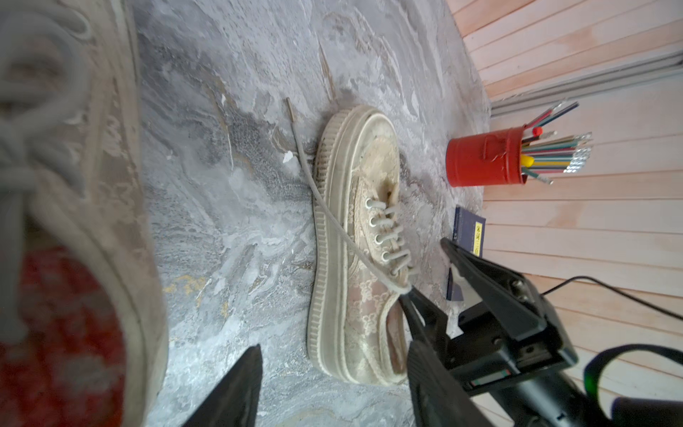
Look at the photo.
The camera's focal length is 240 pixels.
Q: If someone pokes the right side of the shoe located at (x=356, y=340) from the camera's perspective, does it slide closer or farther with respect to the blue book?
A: farther
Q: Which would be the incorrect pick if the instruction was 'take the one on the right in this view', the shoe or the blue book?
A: the shoe
